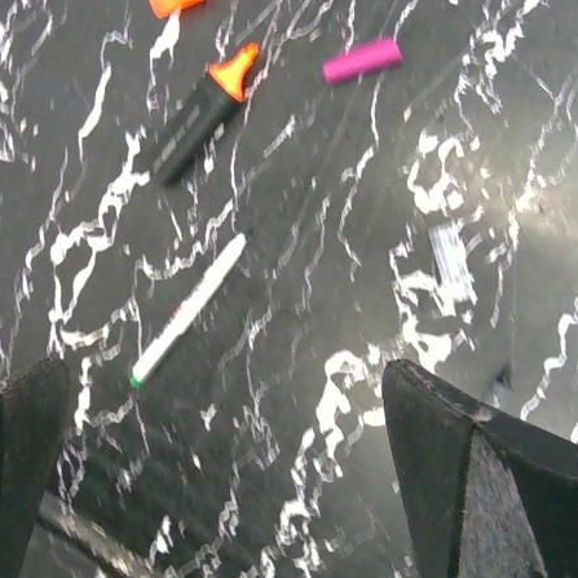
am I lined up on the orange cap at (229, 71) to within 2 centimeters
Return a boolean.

false

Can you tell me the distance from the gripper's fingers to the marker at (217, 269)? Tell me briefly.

20.7 centimeters from the fingertips.

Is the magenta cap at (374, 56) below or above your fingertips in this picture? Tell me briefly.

In the picture, the magenta cap at (374, 56) is above the fingertips.

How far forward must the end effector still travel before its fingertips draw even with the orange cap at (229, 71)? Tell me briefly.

It's 22.9 centimeters.

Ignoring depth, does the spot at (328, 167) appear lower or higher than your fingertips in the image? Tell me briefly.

The spot at (328, 167) is higher in the image.

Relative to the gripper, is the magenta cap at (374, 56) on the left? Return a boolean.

false

